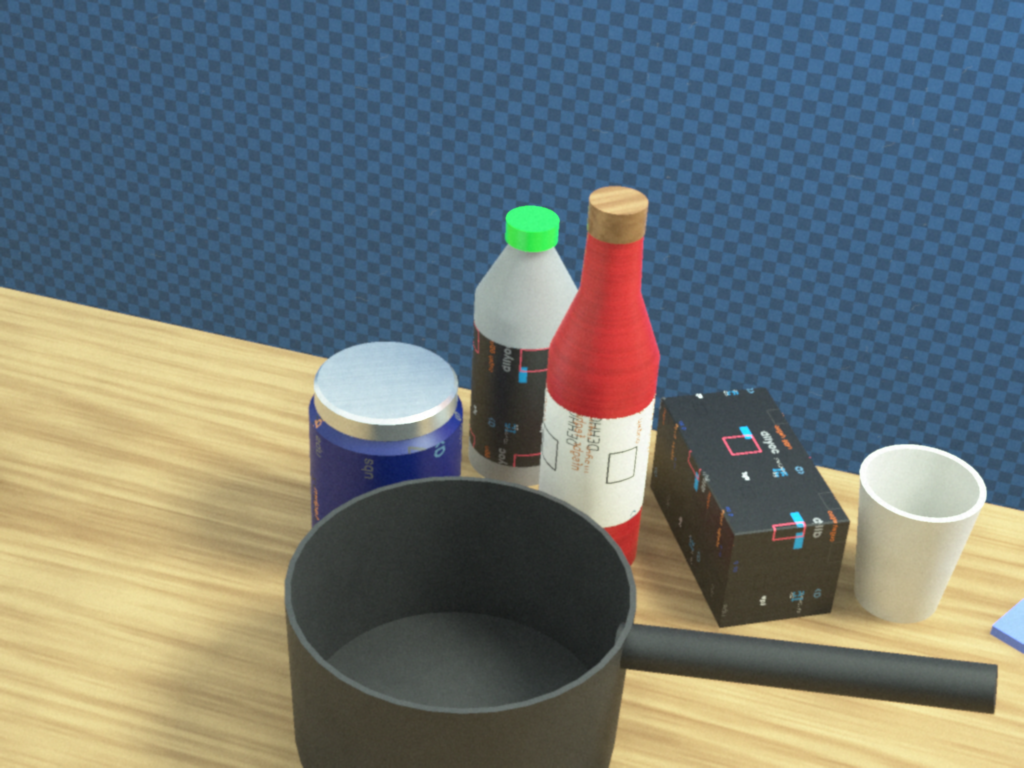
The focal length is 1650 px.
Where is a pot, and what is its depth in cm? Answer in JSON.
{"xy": [516, 632], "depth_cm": 90.4}
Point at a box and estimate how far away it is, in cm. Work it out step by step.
Position in the image: (747, 507)
Endpoints: (696, 394), (805, 616)
Apparent size = √((805 - 696)² + (616 - 394)²) = 247 px
Actual size ≈ 14.6 cm
Depth = focal length · actual size / apparent size = 1650 · 14.6 / 247 = 97.5 cm
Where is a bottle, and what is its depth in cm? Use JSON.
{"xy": [516, 347], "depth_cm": 95.9}
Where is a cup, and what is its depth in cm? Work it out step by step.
Position in the image: (906, 544)
Endpoints: (866, 609), (938, 450)
Apparent size = √((938 - 866)² + (609 - 450)²) = 175 px
Actual size ≈ 9.9 cm
Depth = focal length · actual size / apparent size = 1650 · 9.9 / 175 = 93.3 cm
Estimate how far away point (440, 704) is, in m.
0.857
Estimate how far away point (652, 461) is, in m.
1.044
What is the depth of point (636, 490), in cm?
92.4
